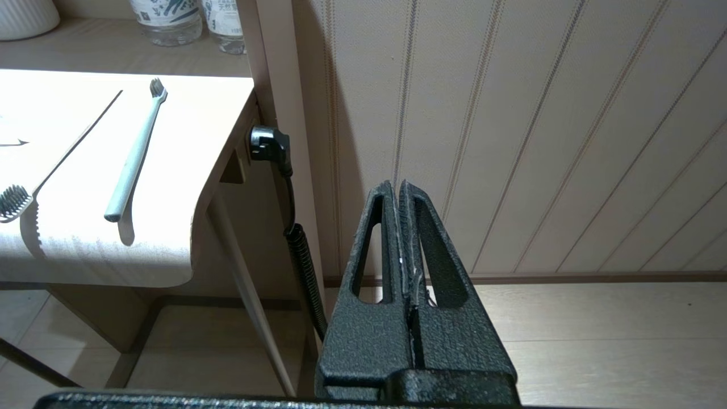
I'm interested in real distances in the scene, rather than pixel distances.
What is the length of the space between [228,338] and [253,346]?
76mm

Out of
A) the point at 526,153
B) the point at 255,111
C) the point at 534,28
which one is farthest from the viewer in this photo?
the point at 526,153

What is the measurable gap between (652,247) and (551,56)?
0.782 metres

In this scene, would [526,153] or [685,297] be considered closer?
[526,153]

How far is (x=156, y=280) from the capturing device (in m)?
0.289

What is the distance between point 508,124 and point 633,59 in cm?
22.5

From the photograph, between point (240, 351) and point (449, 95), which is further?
point (240, 351)

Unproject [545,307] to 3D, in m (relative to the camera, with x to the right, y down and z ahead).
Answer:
(0.537, 0.316, 1.090)

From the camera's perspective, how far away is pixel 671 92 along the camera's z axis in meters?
0.687

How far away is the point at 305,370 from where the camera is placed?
96.1cm

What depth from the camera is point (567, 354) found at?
990 millimetres

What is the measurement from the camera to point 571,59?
0.631 m

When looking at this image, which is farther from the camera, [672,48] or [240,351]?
[240,351]

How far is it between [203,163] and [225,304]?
0.890 metres

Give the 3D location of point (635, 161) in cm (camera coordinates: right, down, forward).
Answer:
(59.9, -8.6, 81.1)

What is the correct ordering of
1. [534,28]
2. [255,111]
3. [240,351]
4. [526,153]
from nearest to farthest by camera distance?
[255,111]
[534,28]
[526,153]
[240,351]

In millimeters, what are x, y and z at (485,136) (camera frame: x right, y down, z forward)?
(244, -130, 746)

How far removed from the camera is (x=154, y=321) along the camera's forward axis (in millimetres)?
1049

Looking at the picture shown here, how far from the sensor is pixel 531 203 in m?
0.906

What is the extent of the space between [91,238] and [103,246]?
0.010 m

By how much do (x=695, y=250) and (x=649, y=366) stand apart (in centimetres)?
38.7

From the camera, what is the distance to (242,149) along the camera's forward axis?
1.241ft

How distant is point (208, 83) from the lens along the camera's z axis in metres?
0.393
